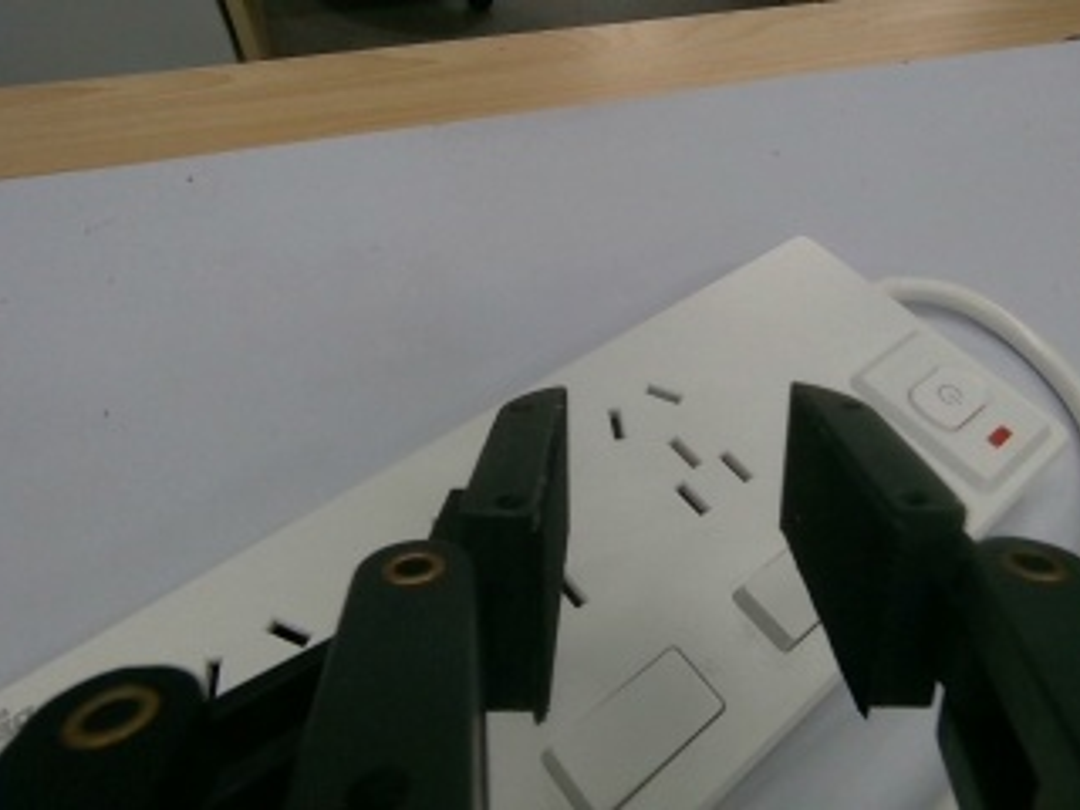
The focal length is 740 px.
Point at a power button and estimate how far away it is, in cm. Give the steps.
Location: (950, 396)
Edges: (931, 376), (971, 416)
Span in pixels = sqrt((971 - 931)^2 + (416 - 376)^2) = 57 px
Actual span: about 1.3 cm
Distance = focal length * actual span / span in pixels = 740 * 1.3 / 57 = 16.9 cm
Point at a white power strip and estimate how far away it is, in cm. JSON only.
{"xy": [696, 666], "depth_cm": 12.9}
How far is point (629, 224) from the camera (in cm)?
23.7
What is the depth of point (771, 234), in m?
0.24
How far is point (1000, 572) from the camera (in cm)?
6.8
